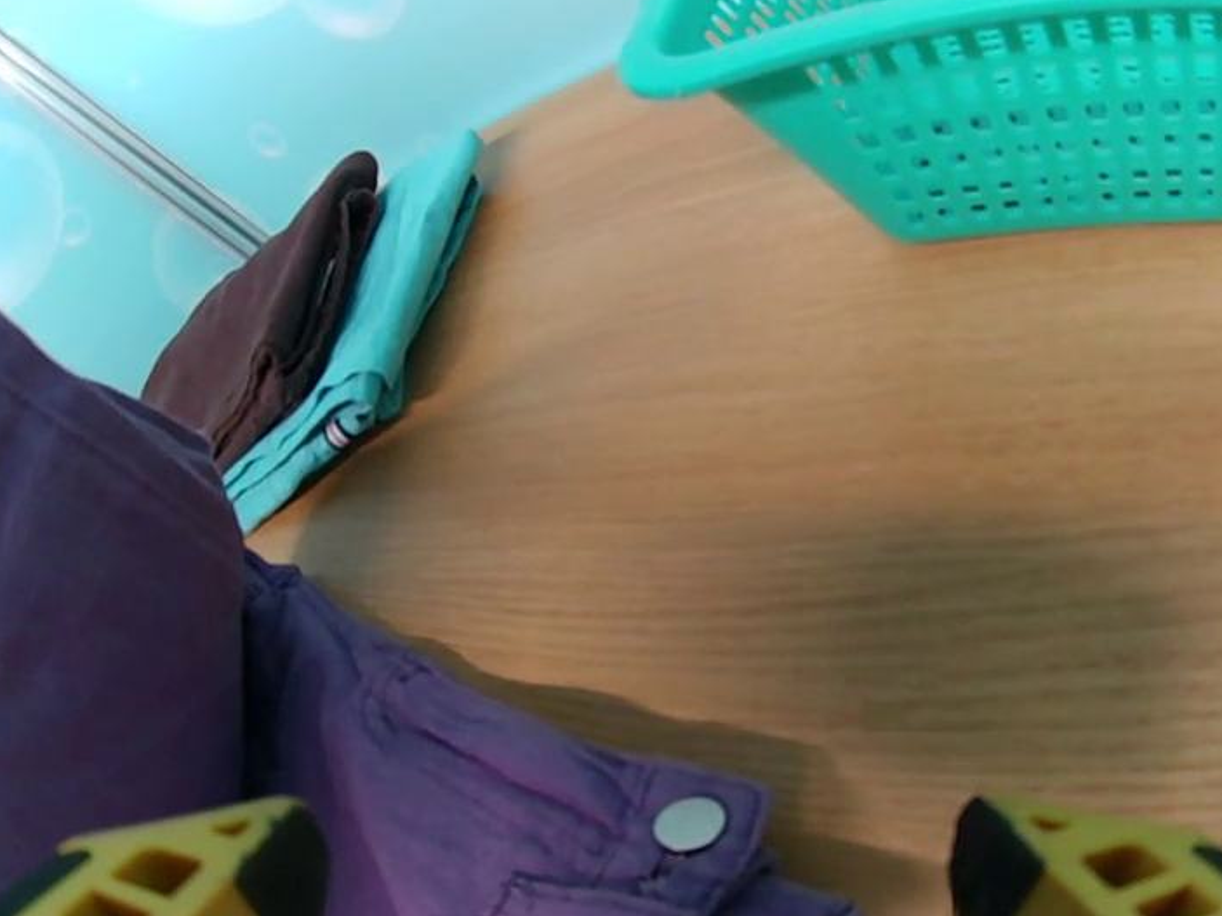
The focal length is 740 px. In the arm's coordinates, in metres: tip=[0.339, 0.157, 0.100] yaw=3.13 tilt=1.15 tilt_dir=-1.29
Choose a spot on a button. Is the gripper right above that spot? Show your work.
Button: at (689, 823)
Where the gripper would land: (850, 869)
Error right in the image ≈ -0.027 m
Error up in the image ≈ 0.014 m
Image right, in the arm's axes = (cos(yaw), sin(yaw)) = (cos(3.13), sin(3.13)) = (-1.000, 0.012)
Image up, in the arm's axes = (-sin(yaw), cos(yaw)) = (-0.012, -1.000)
Move = error right × image right + error up × image up = -0.027 × (-1.000, 0.012) + 0.014 × (-0.012, -1.000) = (0.027, -0.014) m
Target = tip + move = (0.339, 0.157) + (0.027, -0.014) = (0.366, 0.143) m
Distance to move = √(0.027² + (-0.014)²) = 0.030 m
Lined up (within 0.02 m)? 0.030 ≥ 0.02, so no
